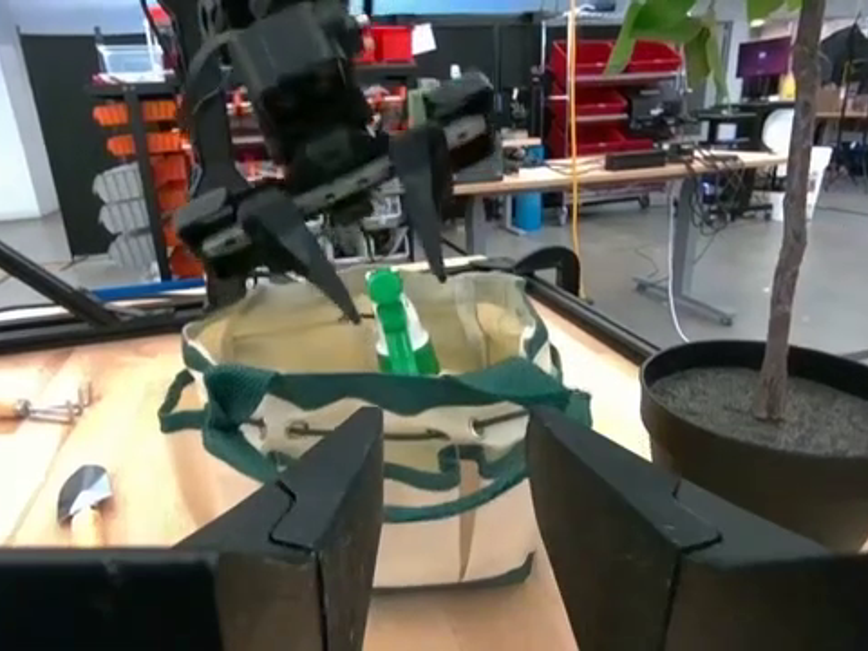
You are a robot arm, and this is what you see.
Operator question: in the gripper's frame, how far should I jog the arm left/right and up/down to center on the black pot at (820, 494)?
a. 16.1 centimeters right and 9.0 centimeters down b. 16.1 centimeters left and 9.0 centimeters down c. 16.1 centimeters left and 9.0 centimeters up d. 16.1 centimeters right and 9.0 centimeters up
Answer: a. 16.1 centimeters right and 9.0 centimeters down
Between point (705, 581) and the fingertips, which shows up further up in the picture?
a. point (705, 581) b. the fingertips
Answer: b. the fingertips
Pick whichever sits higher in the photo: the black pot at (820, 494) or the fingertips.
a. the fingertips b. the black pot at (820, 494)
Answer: a. the fingertips
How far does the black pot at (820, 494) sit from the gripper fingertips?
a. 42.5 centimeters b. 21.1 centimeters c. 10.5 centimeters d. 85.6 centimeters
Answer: b. 21.1 centimeters
